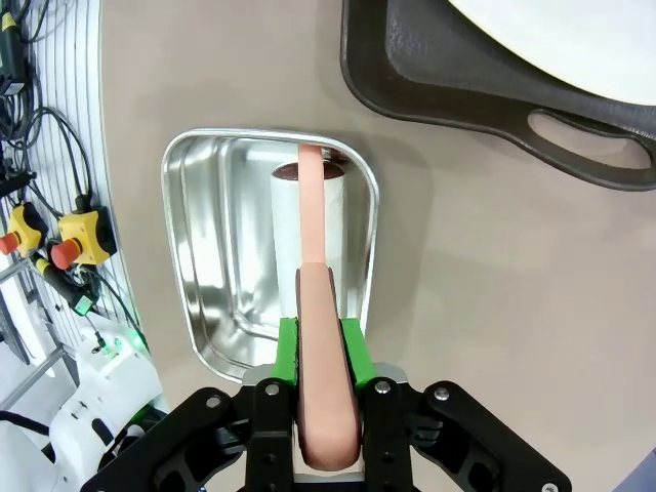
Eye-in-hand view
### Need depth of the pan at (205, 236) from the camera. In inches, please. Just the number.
9.9

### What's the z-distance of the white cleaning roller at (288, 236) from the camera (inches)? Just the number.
7.5

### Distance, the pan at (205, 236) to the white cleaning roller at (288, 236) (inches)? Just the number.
3.5

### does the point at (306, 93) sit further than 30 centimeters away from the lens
No

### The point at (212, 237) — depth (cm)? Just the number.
25.9

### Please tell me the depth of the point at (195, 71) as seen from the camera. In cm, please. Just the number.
22.6

